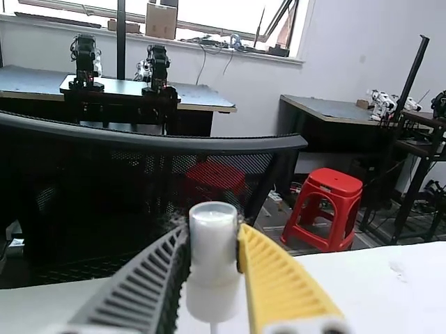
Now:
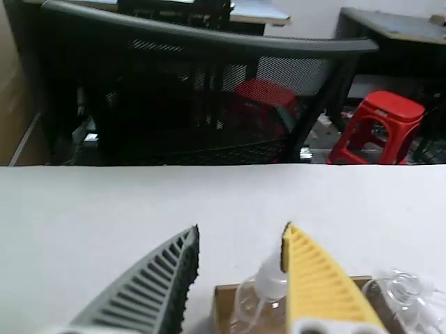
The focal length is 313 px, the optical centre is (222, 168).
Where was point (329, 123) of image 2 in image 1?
[280, 199]
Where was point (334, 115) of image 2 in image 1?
[284, 191]
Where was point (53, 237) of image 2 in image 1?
out of view
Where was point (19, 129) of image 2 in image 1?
out of view
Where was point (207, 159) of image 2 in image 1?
hidden
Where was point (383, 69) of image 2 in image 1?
[322, 147]
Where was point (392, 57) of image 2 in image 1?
[329, 136]
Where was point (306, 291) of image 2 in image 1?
on the gripper
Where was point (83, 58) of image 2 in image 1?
[10, 163]
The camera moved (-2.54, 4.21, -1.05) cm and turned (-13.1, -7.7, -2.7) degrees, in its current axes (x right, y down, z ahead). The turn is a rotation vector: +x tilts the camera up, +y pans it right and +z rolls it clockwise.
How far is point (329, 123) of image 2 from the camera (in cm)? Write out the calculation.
In image 1: (280, 199)
Lens distortion: small
Without the rotation = (280, 199) rotated by (13.1, 7.7, 2.7) degrees = (325, 131)
Parallax in y = 131 - 123 = 8 px, too small to triangulate
Estimated depth ~ 214.5 cm
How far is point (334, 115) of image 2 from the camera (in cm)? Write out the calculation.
In image 1: (284, 191)
Lens distortion: small
Without the rotation = (284, 191) rotated by (13.1, 7.7, 2.7) degrees = (331, 123)
Parallax in y = 123 - 115 = 8 px, too small to triangulate
Estimated depth ~ 215.2 cm
